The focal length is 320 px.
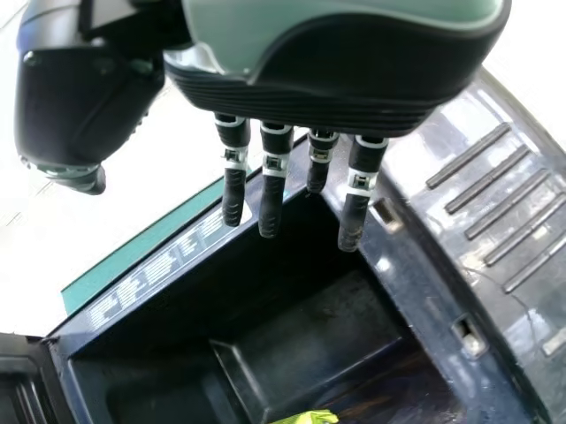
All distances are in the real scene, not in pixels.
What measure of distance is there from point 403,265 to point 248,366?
0.42 meters

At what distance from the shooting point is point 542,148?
151 mm

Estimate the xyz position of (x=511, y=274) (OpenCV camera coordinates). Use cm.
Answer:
(11.2, 4.3, 14.1)

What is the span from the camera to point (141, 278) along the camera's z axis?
242mm

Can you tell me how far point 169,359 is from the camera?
391 mm

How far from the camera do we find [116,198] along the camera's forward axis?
77.0 cm

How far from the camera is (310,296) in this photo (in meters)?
0.51

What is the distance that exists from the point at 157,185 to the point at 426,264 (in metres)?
0.70

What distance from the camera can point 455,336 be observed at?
167 millimetres

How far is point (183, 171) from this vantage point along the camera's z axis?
29.18 inches

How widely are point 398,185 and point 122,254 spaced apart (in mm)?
716

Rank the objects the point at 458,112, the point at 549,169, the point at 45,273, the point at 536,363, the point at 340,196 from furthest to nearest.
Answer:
1. the point at 45,273
2. the point at 340,196
3. the point at 458,112
4. the point at 549,169
5. the point at 536,363

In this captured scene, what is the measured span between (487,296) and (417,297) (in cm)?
4.8

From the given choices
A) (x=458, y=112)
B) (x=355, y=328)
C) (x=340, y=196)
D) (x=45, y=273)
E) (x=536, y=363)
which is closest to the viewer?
(x=536, y=363)

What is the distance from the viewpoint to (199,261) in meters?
0.23

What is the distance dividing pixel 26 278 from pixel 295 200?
103.7 centimetres

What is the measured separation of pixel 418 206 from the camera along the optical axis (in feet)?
0.56

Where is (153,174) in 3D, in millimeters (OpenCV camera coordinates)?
(-354, -42, 762)

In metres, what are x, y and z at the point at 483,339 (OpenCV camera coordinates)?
(0.112, 0.089, 0.160)

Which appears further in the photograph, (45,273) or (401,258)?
(45,273)

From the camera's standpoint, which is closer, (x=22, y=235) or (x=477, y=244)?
(x=477, y=244)

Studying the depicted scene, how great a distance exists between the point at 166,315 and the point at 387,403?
9.63 inches
